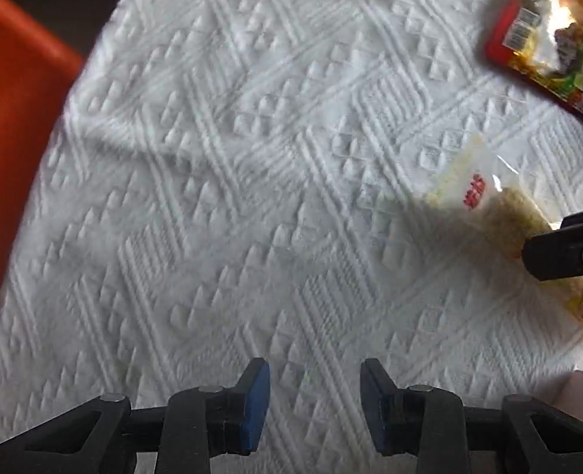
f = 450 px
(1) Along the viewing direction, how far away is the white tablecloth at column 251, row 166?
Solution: 231 millimetres
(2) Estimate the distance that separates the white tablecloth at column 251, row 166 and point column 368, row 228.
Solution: 68 millimetres
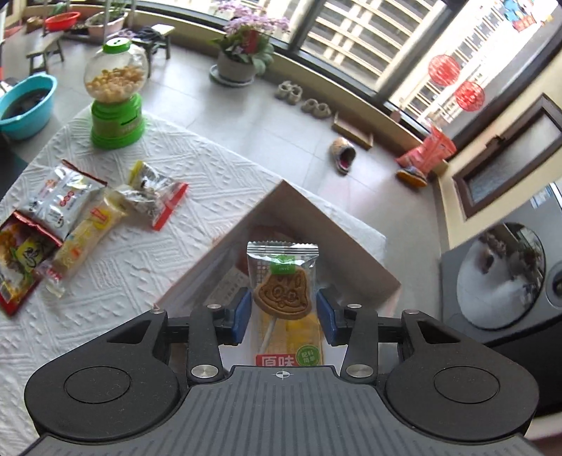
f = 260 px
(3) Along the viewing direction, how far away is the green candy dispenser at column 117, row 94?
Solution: 238 millimetres
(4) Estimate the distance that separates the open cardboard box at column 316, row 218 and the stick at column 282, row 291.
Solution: 169 millimetres
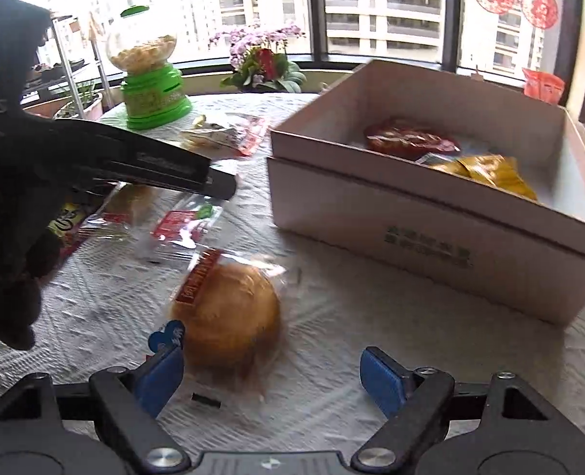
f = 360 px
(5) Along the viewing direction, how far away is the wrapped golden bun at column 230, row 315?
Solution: 140 millimetres
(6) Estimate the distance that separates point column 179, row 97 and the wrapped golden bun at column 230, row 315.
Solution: 340 millimetres
